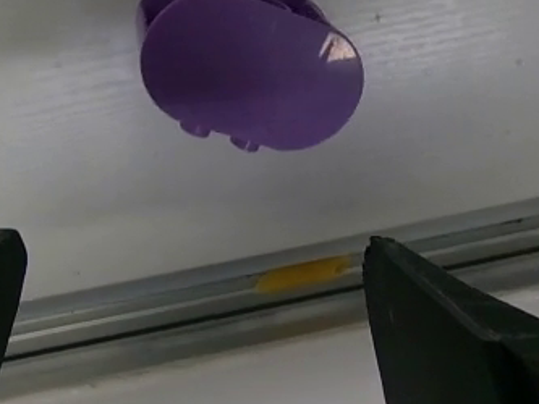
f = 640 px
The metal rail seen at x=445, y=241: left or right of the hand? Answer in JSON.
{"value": "right"}

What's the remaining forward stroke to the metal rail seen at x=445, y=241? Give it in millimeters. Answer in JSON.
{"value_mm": 62}

